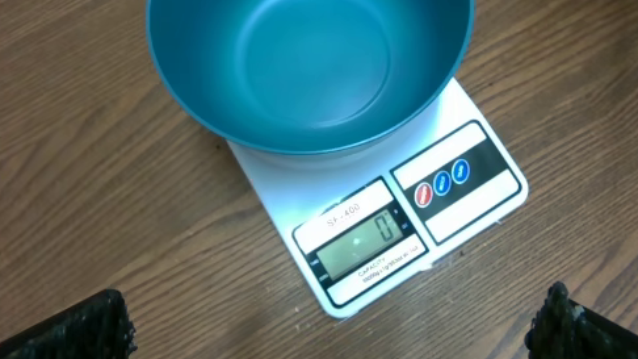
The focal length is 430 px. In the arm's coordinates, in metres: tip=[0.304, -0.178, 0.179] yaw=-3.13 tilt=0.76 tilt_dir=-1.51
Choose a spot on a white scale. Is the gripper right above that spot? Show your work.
White scale: at (450, 195)
Spot straight below the gripper: (348, 304)
Offset right in the picture ~ 0.065 m
Offset up in the picture ~ 0.066 m
Picture right, in the arm's axes = (cos(yaw), sin(yaw)) = (cos(-3.13), sin(-3.13)) = (-1.000, -0.012)
Picture up, in the arm's axes = (-sin(yaw), cos(yaw)) = (0.012, -1.000)
Move = offset right * picture right + offset up * picture up = 0.065 * (-1.000, -0.012) + 0.066 * (0.012, -1.000) = (-0.064, -0.067) m
Target = tip + move = (0.304, -0.178) + (-0.064, -0.067) = (0.240, -0.245) m
Length of the move = sqrt((-0.064)**2 + (-0.067)**2) = 0.093 m
Lined up (within 0.02 m)? 0.093 >= 0.02, so no
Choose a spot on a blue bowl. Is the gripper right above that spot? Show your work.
Blue bowl: at (310, 45)
Spot straight below the gripper: (348, 304)
Offset right in the picture ~ -0.025 m
Offset up in the picture ~ 0.161 m
Picture right, in the arm's axes = (cos(yaw), sin(yaw)) = (cos(-3.13), sin(-3.13)) = (-1.000, -0.012)
Picture up, in the arm's axes = (-sin(yaw), cos(yaw)) = (0.012, -1.000)
Move = offset right * picture right + offset up * picture up = -0.025 * (-1.000, -0.012) + 0.161 * (0.012, -1.000) = (0.027, -0.161) m
Target = tip + move = (0.304, -0.178) + (0.027, -0.161) = (0.331, -0.339) m
Length of the move = sqrt(0.027**2 + (-0.161)**2) = 0.163 m
Lined up (within 0.02 m)? 0.163 >= 0.02, so no
